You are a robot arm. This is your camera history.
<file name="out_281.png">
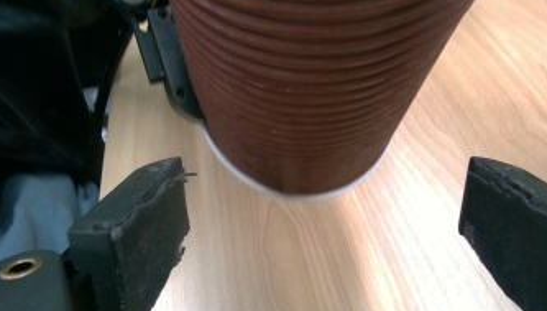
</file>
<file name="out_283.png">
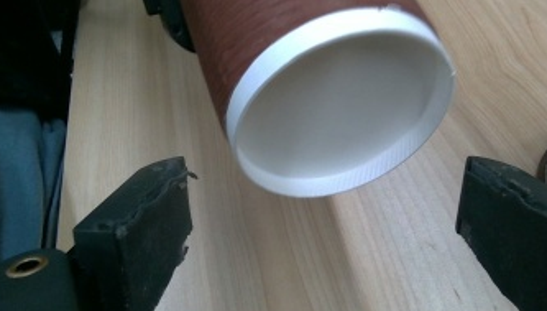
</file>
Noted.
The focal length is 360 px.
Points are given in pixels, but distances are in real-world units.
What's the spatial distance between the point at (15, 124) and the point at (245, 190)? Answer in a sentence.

The straight-line distance between the point at (15, 124) and the point at (245, 190) is 17.4 cm.

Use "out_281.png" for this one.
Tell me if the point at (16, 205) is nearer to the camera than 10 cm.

no

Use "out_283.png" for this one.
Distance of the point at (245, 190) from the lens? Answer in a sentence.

The z-distance from the camera to the point at (245, 190) is 21.7 cm.

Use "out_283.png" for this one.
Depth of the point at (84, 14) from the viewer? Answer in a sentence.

From the lens, the point at (84, 14) is about 34.3 cm away.

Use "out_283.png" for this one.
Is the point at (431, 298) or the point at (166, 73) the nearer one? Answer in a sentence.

Between the point at (431, 298) and the point at (166, 73), the one closer to the camera is the point at (431, 298).

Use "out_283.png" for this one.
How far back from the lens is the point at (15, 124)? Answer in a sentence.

Measured from the camera, the point at (15, 124) is 25.9 cm away.

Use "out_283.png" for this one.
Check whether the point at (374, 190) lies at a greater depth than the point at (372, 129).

yes

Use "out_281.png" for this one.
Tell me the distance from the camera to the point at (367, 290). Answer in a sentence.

By my estimate, the point at (367, 290) is 19.1 cm from the camera.

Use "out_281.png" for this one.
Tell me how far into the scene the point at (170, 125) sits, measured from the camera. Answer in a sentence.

Looking through the camera, the point at (170, 125) is about 31.0 cm away.

